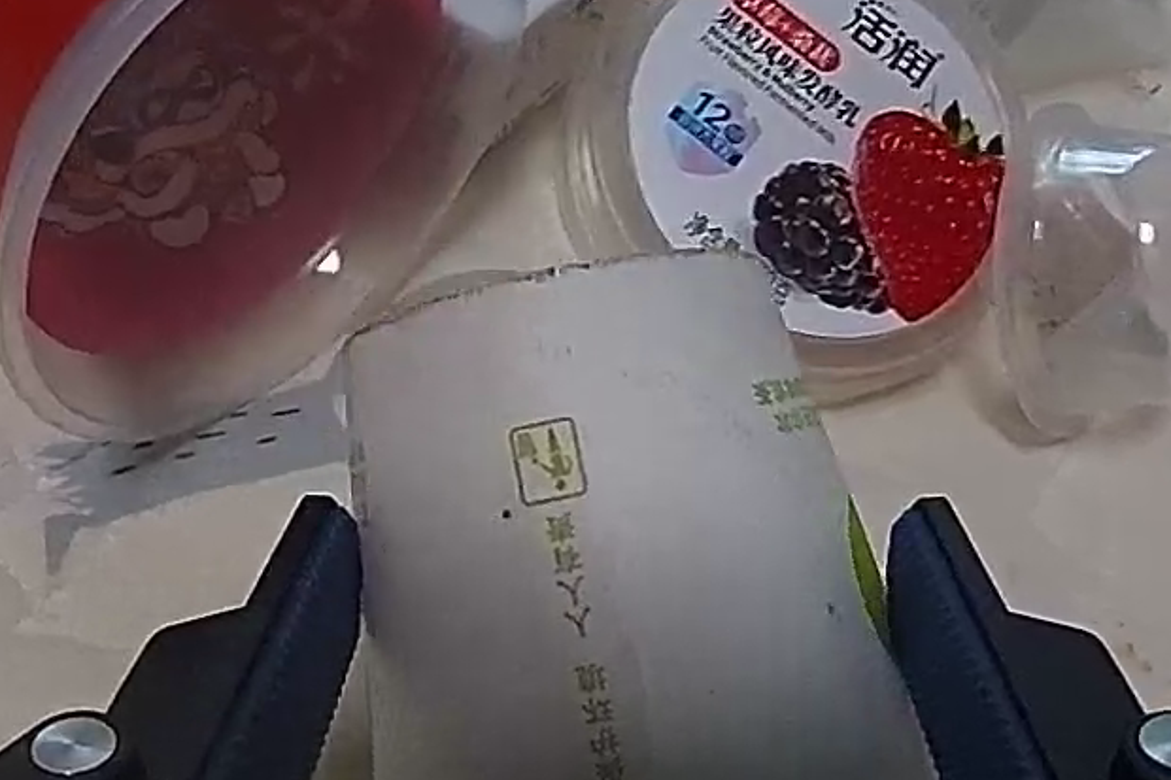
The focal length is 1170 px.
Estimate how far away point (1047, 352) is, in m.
0.210
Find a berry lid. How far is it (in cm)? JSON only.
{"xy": [792, 99], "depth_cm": 21.2}
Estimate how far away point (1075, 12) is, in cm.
26.6
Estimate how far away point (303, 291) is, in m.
0.193
